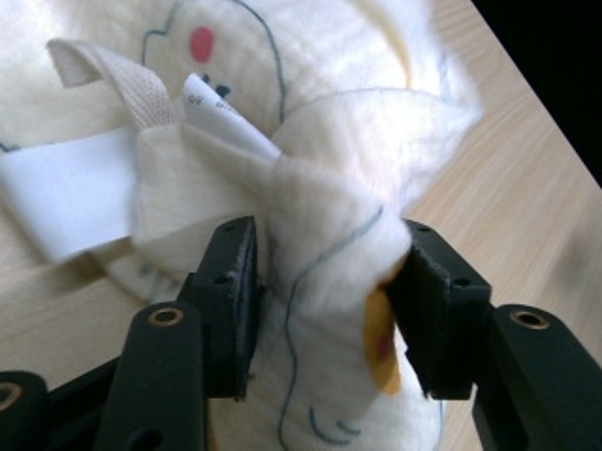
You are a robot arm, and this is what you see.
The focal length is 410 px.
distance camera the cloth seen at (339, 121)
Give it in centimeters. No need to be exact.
9 cm
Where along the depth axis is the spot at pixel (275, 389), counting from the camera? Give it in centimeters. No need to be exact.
9 cm
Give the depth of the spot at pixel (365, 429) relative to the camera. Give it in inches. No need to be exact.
3 in
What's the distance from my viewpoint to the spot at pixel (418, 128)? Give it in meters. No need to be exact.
0.10 m
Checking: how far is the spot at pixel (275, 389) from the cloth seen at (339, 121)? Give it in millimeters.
61 mm
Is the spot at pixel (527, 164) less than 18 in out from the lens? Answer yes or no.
Yes
